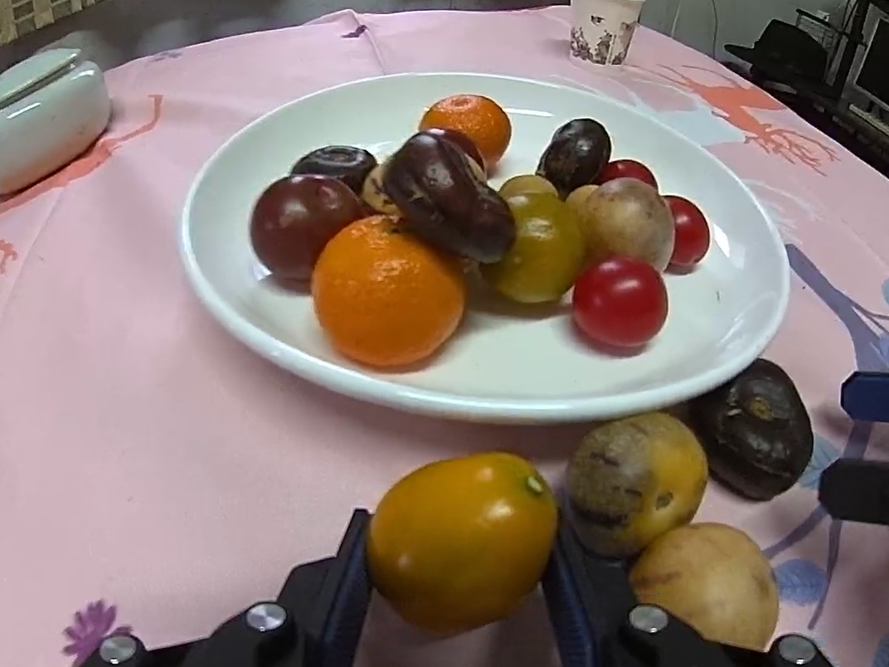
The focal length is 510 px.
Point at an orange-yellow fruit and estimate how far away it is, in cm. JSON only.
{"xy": [462, 550], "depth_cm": 9.1}
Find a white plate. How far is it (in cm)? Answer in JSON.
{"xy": [481, 405], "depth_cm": 11.9}
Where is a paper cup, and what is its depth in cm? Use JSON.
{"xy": [605, 23], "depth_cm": 35.5}
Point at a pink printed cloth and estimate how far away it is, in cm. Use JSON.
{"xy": [41, 405], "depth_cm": 14.8}
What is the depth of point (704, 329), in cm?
17.7
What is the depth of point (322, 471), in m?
0.145
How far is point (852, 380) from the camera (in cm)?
14.3
